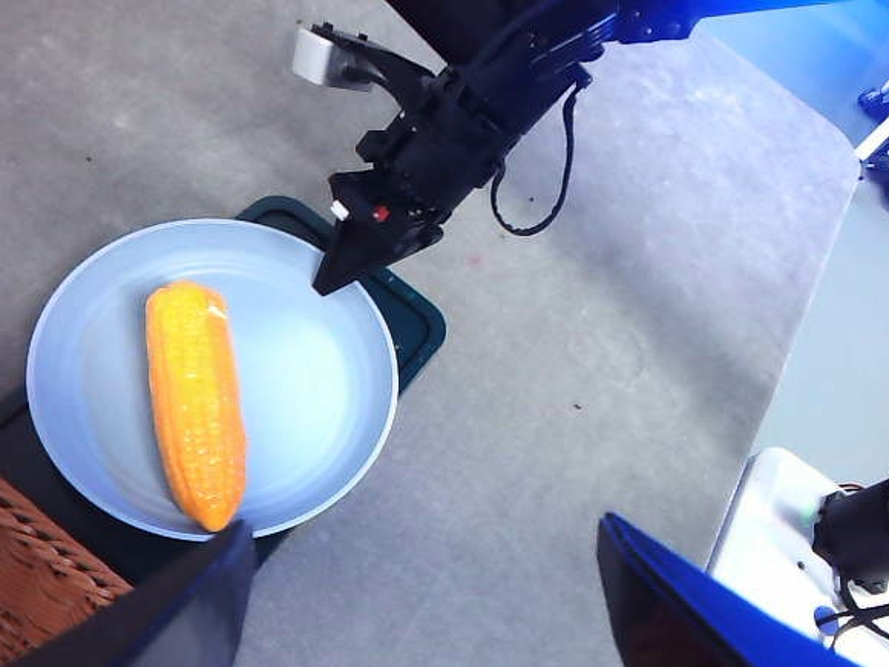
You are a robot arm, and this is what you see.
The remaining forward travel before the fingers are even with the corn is 25 cm.
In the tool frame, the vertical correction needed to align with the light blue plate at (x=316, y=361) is 8 cm down.
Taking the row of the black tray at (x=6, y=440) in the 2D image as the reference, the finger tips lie below it.
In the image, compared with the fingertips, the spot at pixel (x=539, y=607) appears lower.
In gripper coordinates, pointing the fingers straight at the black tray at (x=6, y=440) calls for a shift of 23 cm to the left and 10 cm down.
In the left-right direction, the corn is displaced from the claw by 13 cm to the left.
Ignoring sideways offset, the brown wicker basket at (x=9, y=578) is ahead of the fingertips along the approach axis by 16 cm.
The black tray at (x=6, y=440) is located 34 cm from the end effector's fingertips.
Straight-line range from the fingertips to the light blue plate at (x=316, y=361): 34 cm.
